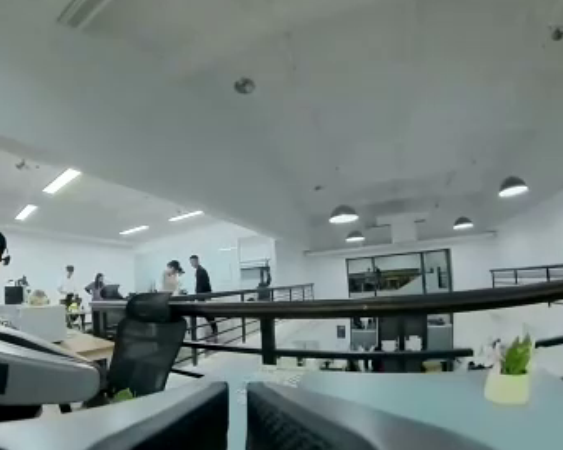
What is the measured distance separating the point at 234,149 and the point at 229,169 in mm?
320

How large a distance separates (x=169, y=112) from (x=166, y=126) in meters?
0.193

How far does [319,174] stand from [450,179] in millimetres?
2977

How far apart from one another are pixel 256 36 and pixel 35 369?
2956 millimetres

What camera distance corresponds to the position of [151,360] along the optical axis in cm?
98.8

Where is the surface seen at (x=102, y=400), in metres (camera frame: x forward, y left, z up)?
(0.811, 0.854, -0.843)

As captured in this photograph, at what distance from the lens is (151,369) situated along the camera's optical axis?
95.7 cm

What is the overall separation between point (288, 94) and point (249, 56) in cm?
71.3

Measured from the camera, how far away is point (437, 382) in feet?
2.074

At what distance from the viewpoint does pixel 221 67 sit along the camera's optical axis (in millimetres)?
2533

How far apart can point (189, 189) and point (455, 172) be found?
521.2 centimetres

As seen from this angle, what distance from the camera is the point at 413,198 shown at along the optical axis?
5.918 meters

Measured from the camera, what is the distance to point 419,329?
6.578m

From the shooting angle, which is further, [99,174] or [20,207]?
[20,207]

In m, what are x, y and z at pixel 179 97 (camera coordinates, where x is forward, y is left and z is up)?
(2.676, 1.164, 1.569)

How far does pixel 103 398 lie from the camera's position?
82.2 centimetres

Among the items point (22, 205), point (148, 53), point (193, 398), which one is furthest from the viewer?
point (22, 205)

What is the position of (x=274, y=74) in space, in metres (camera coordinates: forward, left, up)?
(2.715, 0.040, 1.752)

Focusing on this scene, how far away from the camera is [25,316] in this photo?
0.922 meters

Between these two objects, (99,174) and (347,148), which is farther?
(347,148)

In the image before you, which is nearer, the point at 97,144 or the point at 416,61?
the point at 97,144

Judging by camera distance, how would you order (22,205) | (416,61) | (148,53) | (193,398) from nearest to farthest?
(193,398), (148,53), (416,61), (22,205)

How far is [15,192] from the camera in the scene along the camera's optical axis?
3.169 meters
